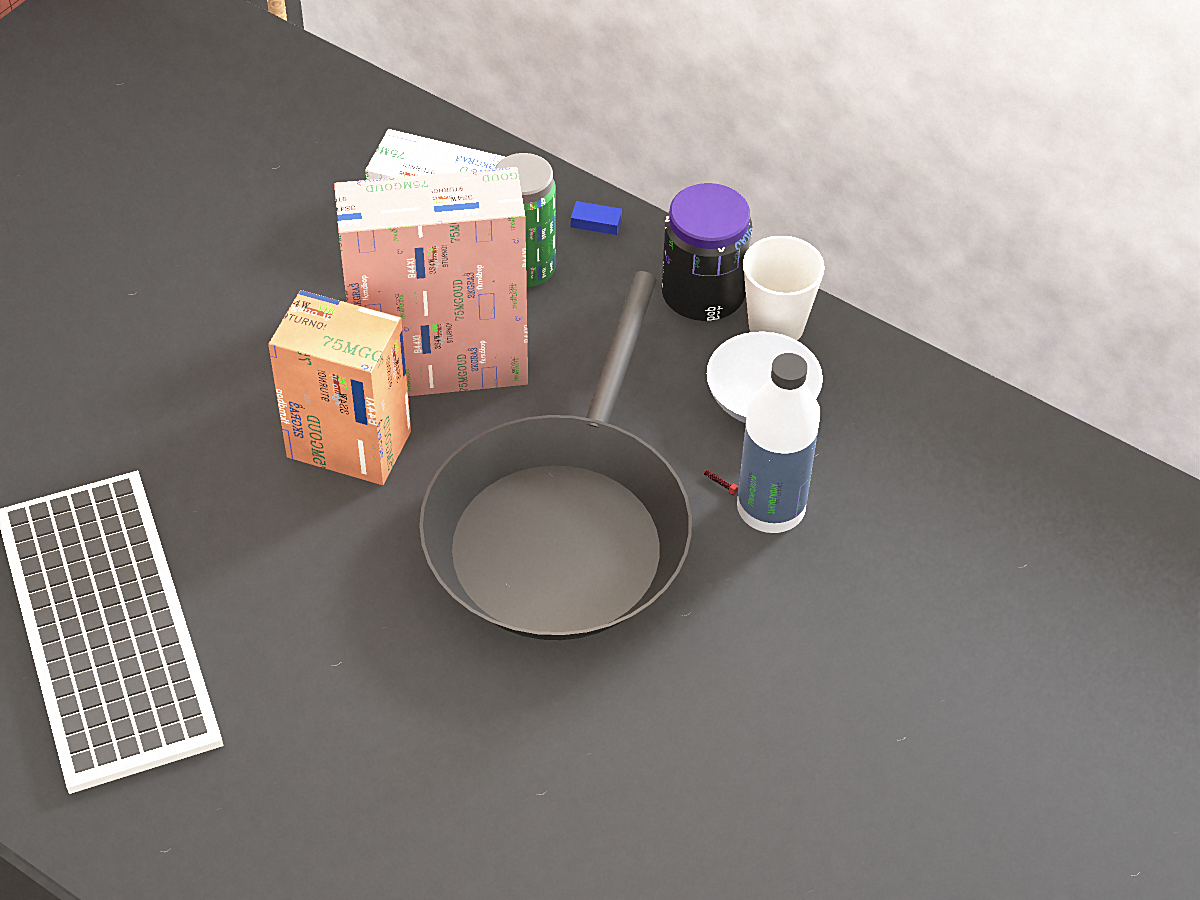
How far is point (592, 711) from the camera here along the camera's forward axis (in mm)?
1796

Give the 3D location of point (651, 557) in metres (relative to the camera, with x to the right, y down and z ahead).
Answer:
(0.046, 0.096, 1.890)

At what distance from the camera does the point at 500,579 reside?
187.3 centimetres

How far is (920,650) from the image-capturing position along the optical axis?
72.40 inches

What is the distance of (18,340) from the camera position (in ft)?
6.699

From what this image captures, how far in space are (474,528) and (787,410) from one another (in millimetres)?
312

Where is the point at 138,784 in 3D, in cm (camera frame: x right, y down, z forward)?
(-38.1, 27.6, 174.6)

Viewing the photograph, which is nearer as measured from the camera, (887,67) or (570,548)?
(570,548)

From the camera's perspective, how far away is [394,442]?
1.937 metres

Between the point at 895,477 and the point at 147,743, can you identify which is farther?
the point at 895,477

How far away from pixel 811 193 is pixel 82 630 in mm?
1067

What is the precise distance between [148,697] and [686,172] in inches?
43.36

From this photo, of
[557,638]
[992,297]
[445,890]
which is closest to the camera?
[445,890]

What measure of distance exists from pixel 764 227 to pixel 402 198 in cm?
82.5

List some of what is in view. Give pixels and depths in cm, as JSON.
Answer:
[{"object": "box", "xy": [442, 272], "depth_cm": 187.8}, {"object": "cup", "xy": [781, 284], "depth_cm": 206.1}]

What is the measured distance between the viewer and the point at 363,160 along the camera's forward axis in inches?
86.67

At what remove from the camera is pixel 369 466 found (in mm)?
1924

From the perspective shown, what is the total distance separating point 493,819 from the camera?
173.1 cm
